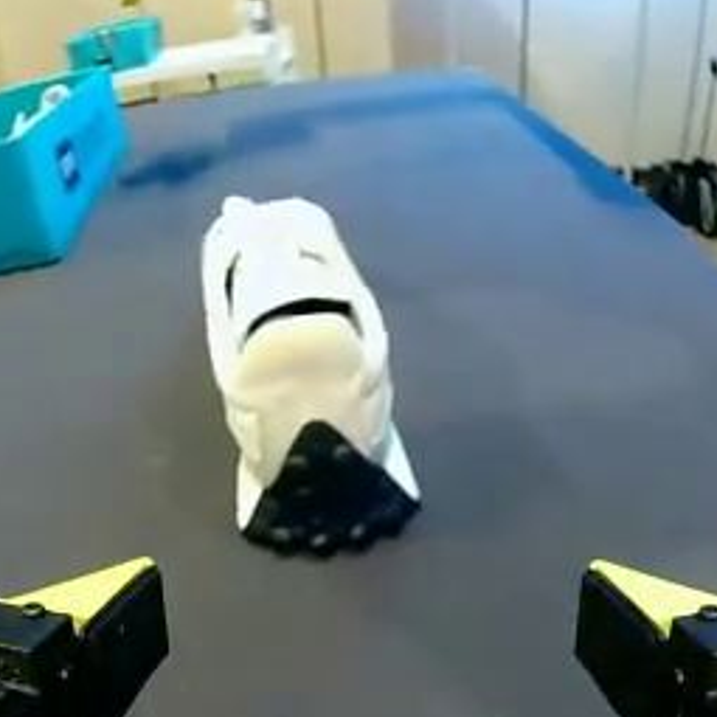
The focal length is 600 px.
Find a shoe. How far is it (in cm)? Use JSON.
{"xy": [299, 338], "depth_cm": 23.4}
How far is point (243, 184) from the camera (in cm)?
67.1
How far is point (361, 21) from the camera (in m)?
2.113
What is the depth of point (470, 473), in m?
0.323
